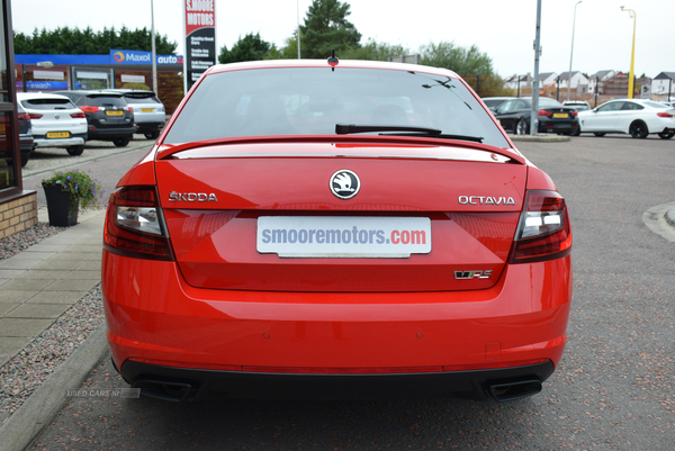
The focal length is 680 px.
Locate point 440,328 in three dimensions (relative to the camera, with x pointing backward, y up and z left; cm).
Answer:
(-225, -34, -34)

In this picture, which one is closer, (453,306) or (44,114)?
(453,306)

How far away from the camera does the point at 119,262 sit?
2.39m

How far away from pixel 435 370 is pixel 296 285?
55cm

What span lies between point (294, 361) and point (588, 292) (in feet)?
11.3

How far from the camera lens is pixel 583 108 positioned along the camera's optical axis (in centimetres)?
3841

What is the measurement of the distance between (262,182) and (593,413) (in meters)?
1.85

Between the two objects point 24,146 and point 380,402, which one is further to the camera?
point 24,146

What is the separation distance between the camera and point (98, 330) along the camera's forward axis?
4.03 metres

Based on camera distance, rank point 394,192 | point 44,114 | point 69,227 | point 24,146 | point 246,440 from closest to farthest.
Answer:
point 394,192 → point 246,440 → point 69,227 → point 24,146 → point 44,114

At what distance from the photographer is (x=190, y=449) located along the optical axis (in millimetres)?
2650

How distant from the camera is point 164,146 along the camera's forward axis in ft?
8.80

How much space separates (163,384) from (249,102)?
1.37 meters

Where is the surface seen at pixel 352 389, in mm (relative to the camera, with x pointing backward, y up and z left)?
(-2275, -552, -51)

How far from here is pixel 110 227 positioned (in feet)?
8.11

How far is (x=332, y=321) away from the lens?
7.27 ft

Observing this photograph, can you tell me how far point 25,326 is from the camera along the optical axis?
407 cm

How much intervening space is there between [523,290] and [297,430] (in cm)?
113

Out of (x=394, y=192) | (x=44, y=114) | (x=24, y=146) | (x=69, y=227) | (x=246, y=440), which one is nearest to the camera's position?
(x=394, y=192)

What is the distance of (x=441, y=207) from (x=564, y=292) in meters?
0.59

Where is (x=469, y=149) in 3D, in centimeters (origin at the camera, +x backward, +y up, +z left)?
(-254, 29, -50)

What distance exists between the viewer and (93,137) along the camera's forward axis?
20359 millimetres

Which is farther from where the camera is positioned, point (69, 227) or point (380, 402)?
point (69, 227)
